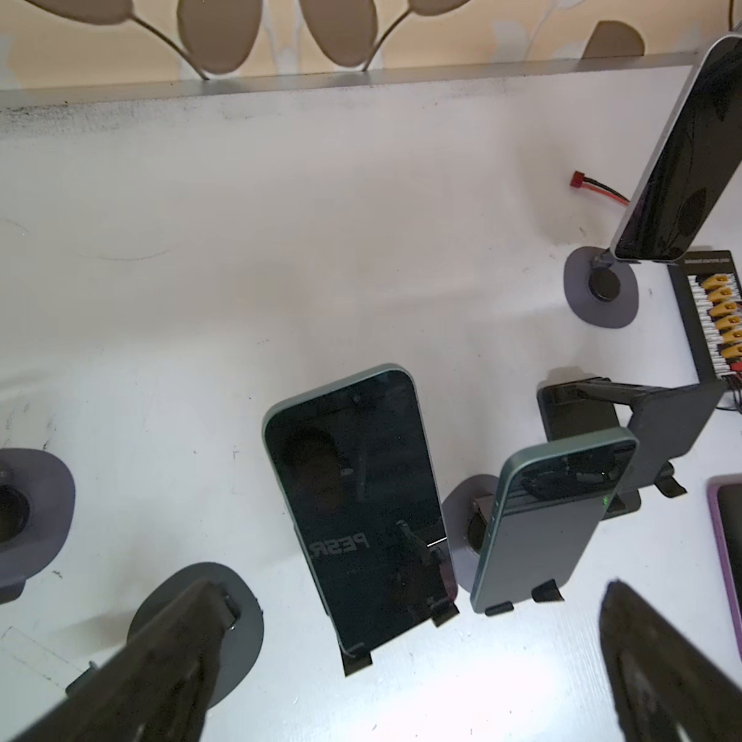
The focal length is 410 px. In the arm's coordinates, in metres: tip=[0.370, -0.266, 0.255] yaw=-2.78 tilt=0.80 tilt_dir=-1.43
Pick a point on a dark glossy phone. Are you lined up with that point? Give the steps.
Dark glossy phone: at (360, 501)
Spot straight below the gripper: (355, 557)
Error right in the image ≈ 0.000 m
Error up in the image ≈ 0.025 m
Image right, in the arm's axes = (cos(yaw), sin(yaw)) = (cos(-2.78), sin(-2.78)) = (-0.935, -0.354)
Image up, in the arm's axes = (-sin(yaw), cos(yaw)) = (0.354, -0.935)
Move = error right × image right + error up × image up = 0.000 × (-0.935, -0.354) + 0.025 × (0.354, -0.935) = (0.009, -0.023) m
Goal = tip + move = (0.370, -0.266) + (0.009, -0.023) = (0.379, -0.289) m
Distance to move = √(0.009² + (-0.023)²) = 0.025 m
Lined up (within 0.02 m)? 0.025 ≥ 0.02, so no
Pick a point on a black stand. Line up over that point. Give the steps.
Black stand: at (357, 662)
Spot straight below the gripper: (355, 557)
Error right in the image ≈ 0.006 m
Error up in the image ≈ -0.054 m
Image right, in the arm's axes = (cos(yaw), sin(yaw)) = (cos(-2.78), sin(-2.78)) = (-0.935, -0.354)
Image up, in the arm's axes = (-sin(yaw), cos(yaw)) = (0.354, -0.935)
Move = error right × image right + error up × image up = 0.006 × (-0.935, -0.354) + (-0.054) × (0.354, -0.935) = (-0.025, 0.048) m
Goal = tip + move = (0.370, -0.266) + (-0.025, 0.048) = (0.345, -0.218) m
Distance to move = √((-0.025)² + 0.048²) = 0.054 m
Lined up already (within 0.02 m)? 0.054 ≥ 0.02, so no
